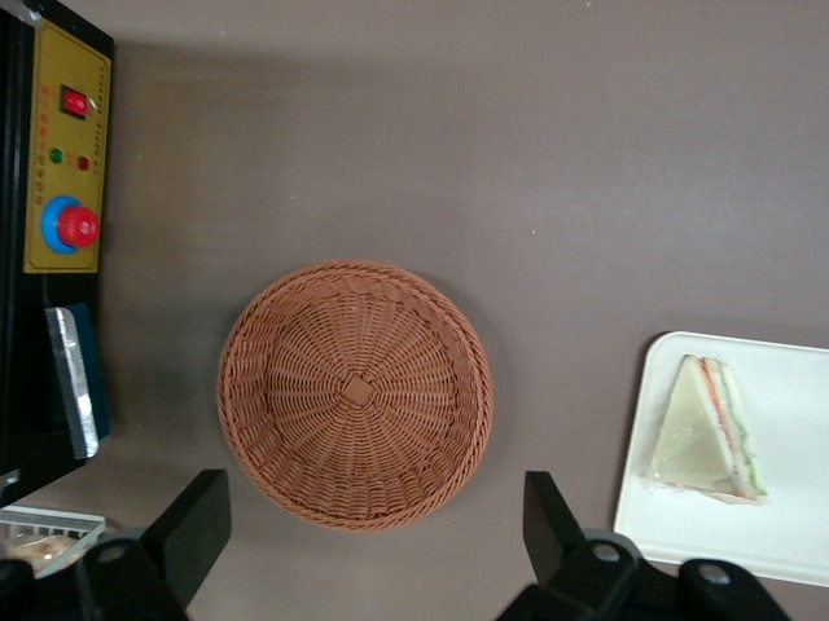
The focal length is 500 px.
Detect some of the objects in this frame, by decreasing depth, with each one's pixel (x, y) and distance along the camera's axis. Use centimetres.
- white plastic basket: [34, 515], 62.5 cm
- round wicker basket: [352, 395], 56.3 cm
- white rectangular plate: [784, 388], 54.0 cm
- wrapped sandwich: [704, 443], 49.5 cm

